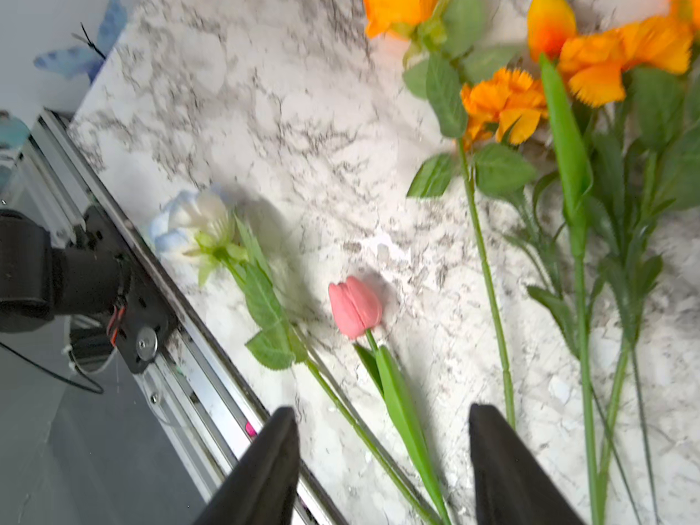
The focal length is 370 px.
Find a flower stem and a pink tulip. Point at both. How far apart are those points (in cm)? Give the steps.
Flower stem: pixel (466, 174), depth ≈ 26.9 cm
Pink tulip: pixel (355, 303), depth ≈ 27.4 cm
Offset in the image plane ≈ 11.9 cm
Depth offset = 27.4 − 26.9 = 0.5 cm
Total distance = √(offset in the image plane² + depth offset²) = √(11.9² + 0.5²) = 11.9 cm
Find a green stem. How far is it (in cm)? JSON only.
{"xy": [425, 514], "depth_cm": 26.3}
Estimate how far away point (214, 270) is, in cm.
37.3
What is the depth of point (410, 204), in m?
0.304
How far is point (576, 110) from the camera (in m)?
0.227
